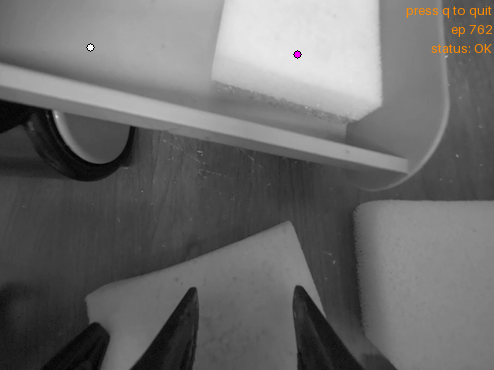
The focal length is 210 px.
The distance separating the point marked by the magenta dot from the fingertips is 101 mm.
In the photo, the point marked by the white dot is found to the left of the gripper.
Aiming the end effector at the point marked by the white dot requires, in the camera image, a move up.
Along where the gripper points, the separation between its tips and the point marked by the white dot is 33 mm.
